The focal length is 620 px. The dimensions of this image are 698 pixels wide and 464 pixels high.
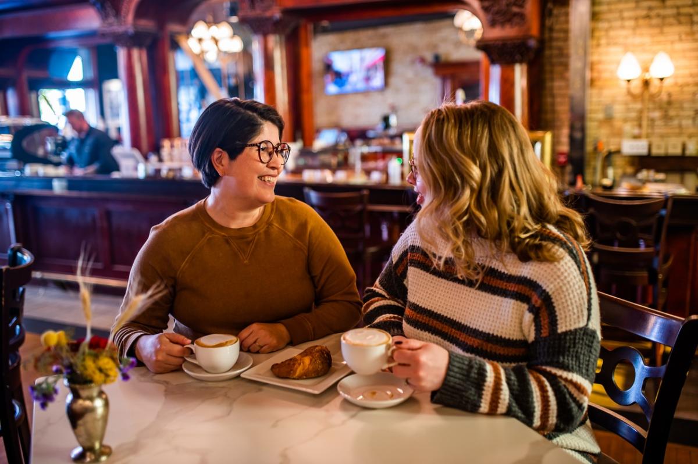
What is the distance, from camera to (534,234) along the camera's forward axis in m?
1.33

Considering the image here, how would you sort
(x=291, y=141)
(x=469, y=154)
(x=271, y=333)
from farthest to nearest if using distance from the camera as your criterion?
1. (x=291, y=141)
2. (x=271, y=333)
3. (x=469, y=154)

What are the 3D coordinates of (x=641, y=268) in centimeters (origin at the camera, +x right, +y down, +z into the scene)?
(172, 22, 362)

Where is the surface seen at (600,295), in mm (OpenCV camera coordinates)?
(641, 161, 1568)

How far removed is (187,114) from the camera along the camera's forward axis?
13.3 m

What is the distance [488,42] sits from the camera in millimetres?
5668

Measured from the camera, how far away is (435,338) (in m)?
1.43

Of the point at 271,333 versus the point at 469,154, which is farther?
the point at 271,333

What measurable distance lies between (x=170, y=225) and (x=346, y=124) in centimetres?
1150

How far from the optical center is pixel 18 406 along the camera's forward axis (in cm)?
211

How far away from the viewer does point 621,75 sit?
5773 millimetres

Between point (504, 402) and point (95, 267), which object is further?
point (95, 267)

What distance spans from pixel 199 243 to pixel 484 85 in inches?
196

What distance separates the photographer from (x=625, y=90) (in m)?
5.91

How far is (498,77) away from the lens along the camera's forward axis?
19.0ft

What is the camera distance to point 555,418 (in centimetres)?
122

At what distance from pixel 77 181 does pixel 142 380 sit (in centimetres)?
510

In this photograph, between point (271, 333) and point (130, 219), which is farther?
point (130, 219)

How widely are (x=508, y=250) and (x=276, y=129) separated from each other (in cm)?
84

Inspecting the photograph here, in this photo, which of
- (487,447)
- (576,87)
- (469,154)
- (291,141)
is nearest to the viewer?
(487,447)

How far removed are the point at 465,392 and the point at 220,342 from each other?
1.86 feet

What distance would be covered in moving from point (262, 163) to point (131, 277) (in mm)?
498

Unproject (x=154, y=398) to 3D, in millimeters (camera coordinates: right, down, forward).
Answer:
(-421, 360, 1333)
